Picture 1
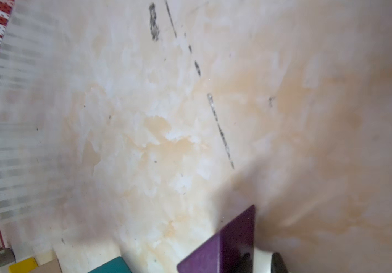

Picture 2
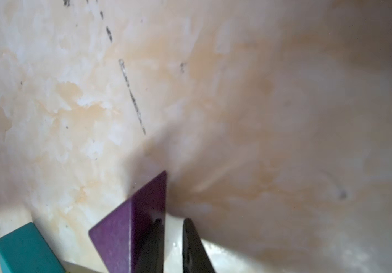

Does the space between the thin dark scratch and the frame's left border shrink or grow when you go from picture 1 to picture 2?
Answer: shrink
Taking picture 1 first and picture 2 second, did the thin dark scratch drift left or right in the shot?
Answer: left
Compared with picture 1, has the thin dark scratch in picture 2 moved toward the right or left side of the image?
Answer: left
